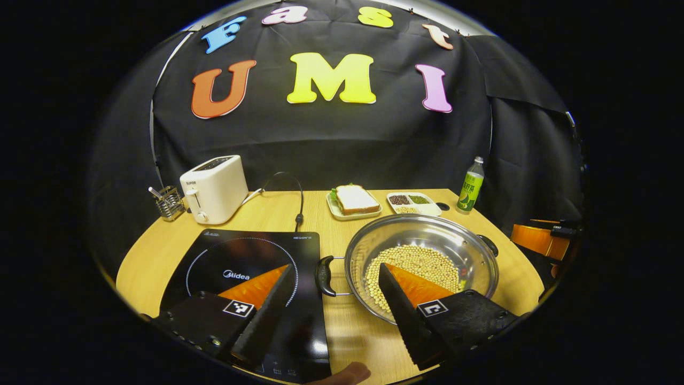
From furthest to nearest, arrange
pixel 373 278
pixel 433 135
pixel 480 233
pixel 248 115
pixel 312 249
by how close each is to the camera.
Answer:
pixel 433 135 → pixel 248 115 → pixel 480 233 → pixel 312 249 → pixel 373 278

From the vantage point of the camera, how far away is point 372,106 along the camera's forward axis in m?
0.567

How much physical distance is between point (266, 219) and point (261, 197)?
153 mm

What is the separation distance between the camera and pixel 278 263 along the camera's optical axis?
230mm

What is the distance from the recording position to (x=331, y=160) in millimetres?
640

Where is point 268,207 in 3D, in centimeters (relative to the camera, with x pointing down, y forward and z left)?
(3.9, 47.4, 21.3)

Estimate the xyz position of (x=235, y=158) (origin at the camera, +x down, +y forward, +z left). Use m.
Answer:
(-0.128, 0.440, 0.318)

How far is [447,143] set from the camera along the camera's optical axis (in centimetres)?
61.9

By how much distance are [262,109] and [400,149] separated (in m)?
0.573

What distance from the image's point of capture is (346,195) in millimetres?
470

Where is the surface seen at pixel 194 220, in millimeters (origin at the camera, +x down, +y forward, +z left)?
(81, 358, 424)

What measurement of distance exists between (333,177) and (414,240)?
0.442 meters

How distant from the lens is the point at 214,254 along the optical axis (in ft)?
0.721

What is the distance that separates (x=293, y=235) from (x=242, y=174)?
339mm

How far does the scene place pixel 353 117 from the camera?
0.581 meters

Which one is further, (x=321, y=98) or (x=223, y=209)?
(x=321, y=98)

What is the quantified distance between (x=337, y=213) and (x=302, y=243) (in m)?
0.172

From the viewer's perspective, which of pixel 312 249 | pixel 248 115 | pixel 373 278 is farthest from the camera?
pixel 248 115

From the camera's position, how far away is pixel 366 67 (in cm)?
49.8

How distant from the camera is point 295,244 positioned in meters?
0.280

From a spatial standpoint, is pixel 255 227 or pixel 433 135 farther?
pixel 433 135

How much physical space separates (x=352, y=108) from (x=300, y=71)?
0.276 m

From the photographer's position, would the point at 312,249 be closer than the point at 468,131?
Yes
